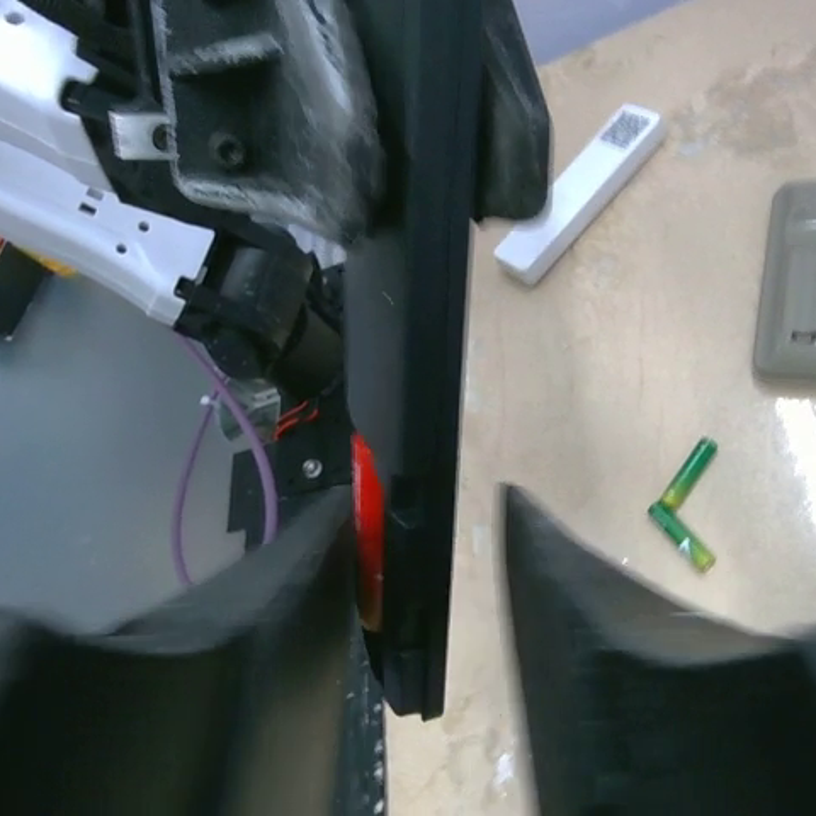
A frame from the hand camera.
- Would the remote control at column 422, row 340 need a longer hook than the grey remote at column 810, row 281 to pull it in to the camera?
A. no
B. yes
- A. no
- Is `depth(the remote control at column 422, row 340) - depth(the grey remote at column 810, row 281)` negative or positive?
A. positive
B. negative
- B. negative
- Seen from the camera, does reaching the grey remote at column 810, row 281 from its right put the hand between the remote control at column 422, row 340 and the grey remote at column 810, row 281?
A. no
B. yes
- A. no
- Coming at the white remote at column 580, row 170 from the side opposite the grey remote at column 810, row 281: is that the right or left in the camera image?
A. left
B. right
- A. left
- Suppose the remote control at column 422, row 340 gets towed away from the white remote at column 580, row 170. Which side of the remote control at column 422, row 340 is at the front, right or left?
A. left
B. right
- A. left
